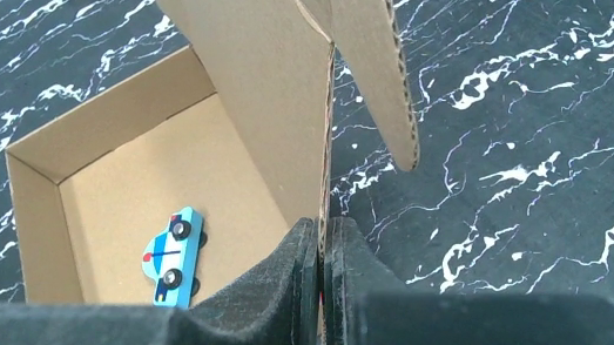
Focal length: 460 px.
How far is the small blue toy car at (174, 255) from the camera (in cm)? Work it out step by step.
Real size ~ 3.8 cm
Edges: (146, 252), (196, 259)
Size in pixels = sqrt((196 - 146)**2 + (259 - 252)**2) = 50 px
Depth = focal length * real size / size in pixels = 460 * 3.8 / 50 = 35.0 cm
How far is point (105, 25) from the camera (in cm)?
53.9
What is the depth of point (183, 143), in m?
0.428
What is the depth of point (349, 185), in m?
0.375
